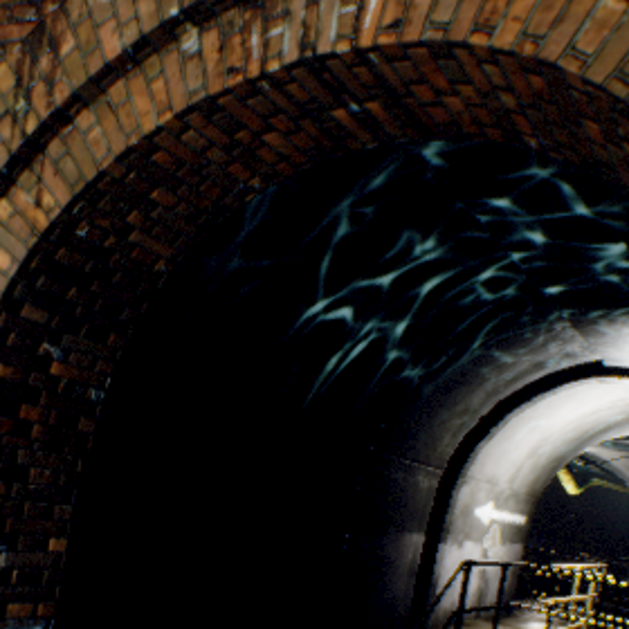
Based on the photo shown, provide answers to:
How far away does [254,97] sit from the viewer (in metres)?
3.17

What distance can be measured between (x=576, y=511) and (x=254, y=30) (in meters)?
28.4

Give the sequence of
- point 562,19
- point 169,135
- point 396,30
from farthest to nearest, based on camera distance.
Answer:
point 169,135
point 396,30
point 562,19

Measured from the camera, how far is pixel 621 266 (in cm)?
612

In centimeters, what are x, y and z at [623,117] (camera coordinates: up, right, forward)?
(49, 81, 230)

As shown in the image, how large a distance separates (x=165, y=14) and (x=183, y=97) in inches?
12.0

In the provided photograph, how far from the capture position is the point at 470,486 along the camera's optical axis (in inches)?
433

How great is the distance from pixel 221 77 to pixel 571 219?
3086mm

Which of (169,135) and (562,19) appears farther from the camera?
(169,135)

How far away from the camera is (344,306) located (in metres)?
6.40

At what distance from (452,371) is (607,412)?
4.99 meters

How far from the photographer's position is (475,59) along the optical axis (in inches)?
104

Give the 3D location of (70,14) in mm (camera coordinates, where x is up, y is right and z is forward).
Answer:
(1259, -1088, 3352)

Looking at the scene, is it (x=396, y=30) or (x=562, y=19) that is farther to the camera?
(x=396, y=30)

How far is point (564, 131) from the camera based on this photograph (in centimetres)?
278

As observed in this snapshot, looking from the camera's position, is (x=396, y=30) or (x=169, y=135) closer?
(x=396, y=30)

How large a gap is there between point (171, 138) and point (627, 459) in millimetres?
17261

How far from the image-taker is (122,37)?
127 inches

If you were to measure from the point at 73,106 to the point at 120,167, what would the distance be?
0.33 metres

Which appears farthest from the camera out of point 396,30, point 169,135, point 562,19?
point 169,135

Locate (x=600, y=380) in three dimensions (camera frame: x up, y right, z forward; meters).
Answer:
(-0.94, 3.43, 9.57)

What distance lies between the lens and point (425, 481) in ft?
31.6

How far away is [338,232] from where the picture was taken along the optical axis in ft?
18.3
